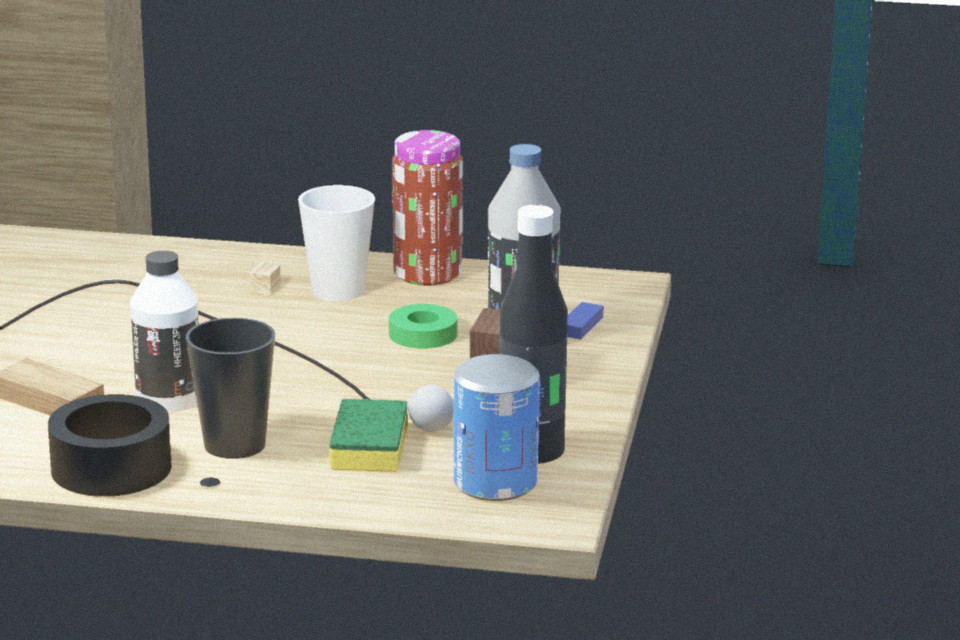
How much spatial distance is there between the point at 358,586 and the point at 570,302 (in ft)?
4.478

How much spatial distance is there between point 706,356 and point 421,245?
6.872 feet

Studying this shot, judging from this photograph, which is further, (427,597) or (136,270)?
(427,597)

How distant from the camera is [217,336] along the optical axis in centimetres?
225.2

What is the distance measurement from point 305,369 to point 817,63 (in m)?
3.992

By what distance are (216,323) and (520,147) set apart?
14.18 inches

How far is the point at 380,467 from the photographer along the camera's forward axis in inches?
87.08

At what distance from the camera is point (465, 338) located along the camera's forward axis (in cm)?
247.9

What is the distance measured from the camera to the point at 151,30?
642.5 cm

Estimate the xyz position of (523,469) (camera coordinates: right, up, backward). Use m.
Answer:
(0.038, -0.130, -2.159)

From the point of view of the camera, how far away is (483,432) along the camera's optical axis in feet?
7.009

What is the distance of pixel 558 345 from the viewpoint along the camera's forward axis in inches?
86.34

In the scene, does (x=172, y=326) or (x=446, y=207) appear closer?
(x=172, y=326)

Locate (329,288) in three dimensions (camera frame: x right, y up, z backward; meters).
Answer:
(-0.154, 0.032, -2.555)

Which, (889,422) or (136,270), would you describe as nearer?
(136,270)

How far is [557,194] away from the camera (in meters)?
5.367

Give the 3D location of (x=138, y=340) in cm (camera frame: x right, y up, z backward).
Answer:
(-31.5, -1.9, -230.1)

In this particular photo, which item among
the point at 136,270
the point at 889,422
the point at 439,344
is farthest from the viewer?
the point at 889,422

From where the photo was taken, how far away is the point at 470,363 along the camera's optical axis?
7.099 ft

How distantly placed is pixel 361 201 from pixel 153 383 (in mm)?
366

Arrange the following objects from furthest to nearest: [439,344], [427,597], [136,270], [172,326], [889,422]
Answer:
[889,422]
[427,597]
[136,270]
[439,344]
[172,326]

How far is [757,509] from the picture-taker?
4.065 m

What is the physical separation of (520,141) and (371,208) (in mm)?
3157
